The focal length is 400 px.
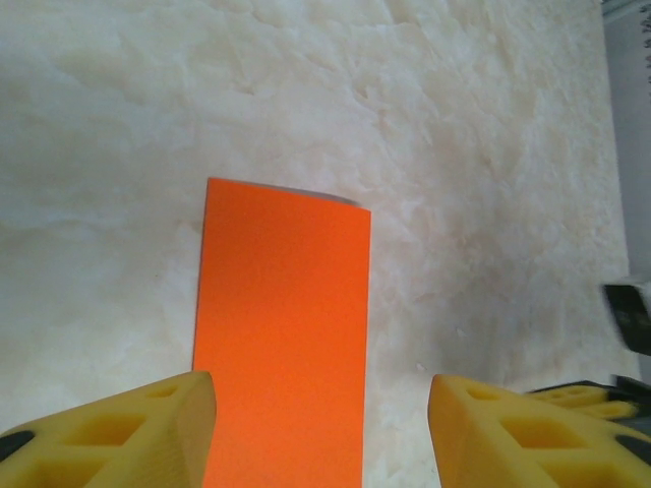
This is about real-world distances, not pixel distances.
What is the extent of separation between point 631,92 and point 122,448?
32.73 inches

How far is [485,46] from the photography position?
37.0 centimetres

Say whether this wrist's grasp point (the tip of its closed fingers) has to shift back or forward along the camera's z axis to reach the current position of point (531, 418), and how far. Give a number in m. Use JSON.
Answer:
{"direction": "back", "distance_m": 0.022}

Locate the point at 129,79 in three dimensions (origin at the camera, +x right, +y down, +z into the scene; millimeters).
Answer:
(-80, -71, 168)

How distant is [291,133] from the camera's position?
0.718ft

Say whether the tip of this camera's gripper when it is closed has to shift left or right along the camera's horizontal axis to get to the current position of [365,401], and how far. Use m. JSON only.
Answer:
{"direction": "right", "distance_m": 0.027}

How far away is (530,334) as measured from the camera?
366 millimetres

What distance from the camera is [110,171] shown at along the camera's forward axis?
0.525ft

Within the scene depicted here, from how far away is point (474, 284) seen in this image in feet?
1.039

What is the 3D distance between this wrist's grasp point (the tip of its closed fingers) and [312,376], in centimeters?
12.0

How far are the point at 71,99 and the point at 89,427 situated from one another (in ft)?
0.443

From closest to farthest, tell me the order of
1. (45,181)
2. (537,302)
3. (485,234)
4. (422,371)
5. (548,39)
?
(45,181) < (422,371) < (485,234) < (537,302) < (548,39)

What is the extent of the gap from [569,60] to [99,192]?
1.912 feet

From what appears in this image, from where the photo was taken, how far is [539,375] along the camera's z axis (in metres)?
0.369

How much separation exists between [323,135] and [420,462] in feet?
0.703

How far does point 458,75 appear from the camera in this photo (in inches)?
13.16

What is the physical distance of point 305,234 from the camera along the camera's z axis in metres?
0.217

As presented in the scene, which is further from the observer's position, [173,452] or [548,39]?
[548,39]

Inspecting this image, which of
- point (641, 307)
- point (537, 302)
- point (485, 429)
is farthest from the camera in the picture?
point (537, 302)

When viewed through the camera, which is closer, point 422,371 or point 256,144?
point 256,144

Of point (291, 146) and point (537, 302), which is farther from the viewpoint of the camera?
point (537, 302)

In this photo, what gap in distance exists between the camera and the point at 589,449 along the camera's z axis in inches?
2.40

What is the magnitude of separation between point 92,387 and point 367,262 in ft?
0.510

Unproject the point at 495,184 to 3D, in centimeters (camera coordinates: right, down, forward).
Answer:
(15.8, -5.6, 35.5)

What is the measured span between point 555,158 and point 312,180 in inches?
14.02

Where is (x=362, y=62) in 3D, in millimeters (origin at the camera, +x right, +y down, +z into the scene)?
(29, -121, 261)

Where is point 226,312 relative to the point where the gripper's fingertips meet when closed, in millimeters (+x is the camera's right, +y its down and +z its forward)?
(-43, -4, 90)
